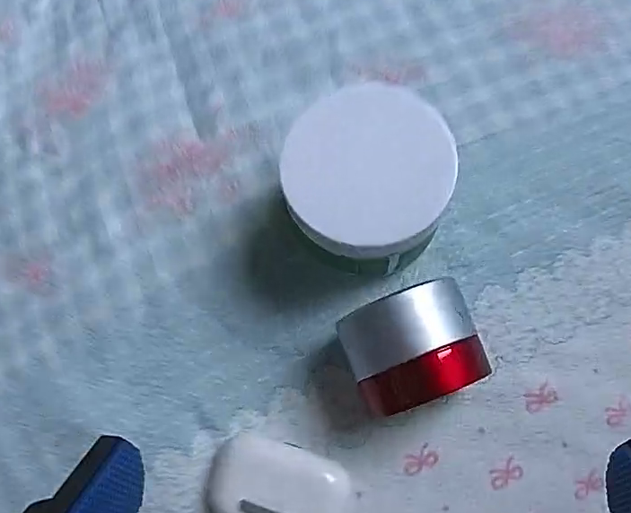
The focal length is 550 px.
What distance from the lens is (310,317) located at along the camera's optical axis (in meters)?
0.241

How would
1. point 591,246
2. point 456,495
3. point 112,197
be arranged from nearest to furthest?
point 456,495 → point 591,246 → point 112,197

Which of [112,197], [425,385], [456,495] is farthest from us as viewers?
[112,197]

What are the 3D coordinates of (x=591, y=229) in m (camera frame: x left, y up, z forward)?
(-0.131, 0.014, 0.239)

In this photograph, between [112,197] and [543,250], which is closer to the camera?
[543,250]

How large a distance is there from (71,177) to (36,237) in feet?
0.117

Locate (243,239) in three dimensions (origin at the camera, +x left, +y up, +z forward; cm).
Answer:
(3.3, 0.8, 25.1)

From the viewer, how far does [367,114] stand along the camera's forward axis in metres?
0.208

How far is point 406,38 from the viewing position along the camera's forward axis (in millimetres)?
269

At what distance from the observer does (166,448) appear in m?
0.232

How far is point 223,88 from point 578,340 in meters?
0.212

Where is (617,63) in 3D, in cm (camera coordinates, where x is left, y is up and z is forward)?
(-16.4, 11.1, 25.8)

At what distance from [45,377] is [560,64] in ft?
1.014

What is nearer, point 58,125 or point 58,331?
point 58,331

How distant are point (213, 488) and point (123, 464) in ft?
0.421

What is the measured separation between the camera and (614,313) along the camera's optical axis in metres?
0.228

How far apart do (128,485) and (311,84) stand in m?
0.214

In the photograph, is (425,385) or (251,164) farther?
(251,164)

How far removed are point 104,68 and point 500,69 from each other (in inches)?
8.42

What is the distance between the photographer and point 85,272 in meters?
0.253

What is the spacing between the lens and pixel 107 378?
240 mm

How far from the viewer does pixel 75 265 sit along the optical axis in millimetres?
254

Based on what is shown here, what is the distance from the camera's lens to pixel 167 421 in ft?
0.769
